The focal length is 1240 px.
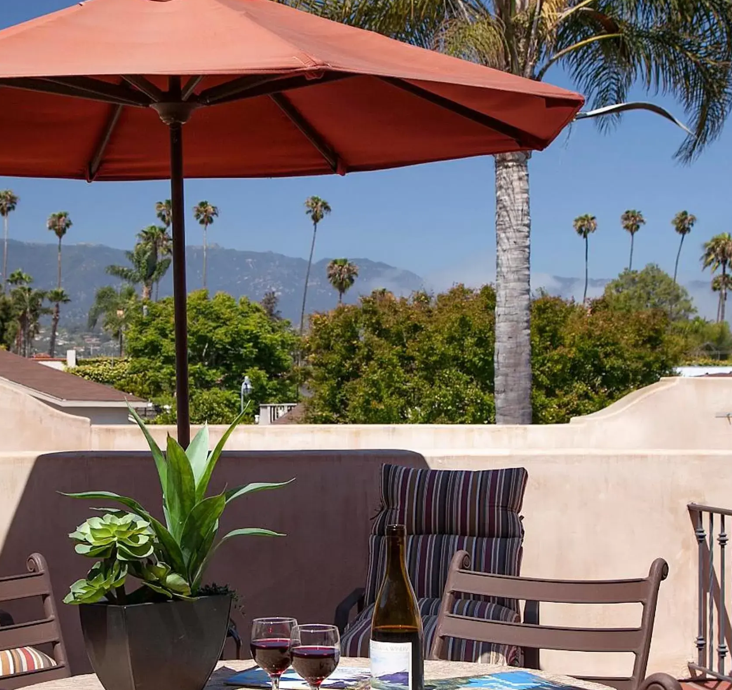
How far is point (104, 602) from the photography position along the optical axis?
235 centimetres

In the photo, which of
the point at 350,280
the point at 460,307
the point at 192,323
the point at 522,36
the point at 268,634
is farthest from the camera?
the point at 350,280

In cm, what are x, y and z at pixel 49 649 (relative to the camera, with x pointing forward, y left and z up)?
(444, 116, -112)

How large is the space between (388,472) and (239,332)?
158ft

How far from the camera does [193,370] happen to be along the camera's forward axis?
2112 inches

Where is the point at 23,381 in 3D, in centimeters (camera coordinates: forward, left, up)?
(2788, 783, -83)

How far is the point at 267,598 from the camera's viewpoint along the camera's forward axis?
224 inches

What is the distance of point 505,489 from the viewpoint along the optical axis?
5366 millimetres

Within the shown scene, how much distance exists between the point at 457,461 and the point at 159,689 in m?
3.82

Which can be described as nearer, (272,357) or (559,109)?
(559,109)

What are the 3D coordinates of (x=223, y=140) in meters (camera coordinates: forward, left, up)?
(5.41, 0.62, 0.89)

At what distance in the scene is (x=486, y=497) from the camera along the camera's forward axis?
5.37 metres

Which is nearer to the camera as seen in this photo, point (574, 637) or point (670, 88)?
point (574, 637)

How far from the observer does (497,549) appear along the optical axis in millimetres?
5282

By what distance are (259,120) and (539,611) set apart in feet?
8.33

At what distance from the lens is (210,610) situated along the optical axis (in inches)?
95.7

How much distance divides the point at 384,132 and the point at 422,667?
3.07 meters

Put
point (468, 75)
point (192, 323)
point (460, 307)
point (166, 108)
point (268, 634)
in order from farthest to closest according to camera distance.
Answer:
point (192, 323), point (460, 307), point (166, 108), point (468, 75), point (268, 634)

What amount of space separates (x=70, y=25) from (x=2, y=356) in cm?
2844

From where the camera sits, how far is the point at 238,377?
5395 centimetres

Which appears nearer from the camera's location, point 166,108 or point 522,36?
point 166,108

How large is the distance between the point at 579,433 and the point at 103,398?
56.2 ft

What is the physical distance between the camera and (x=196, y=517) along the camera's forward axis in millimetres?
2500
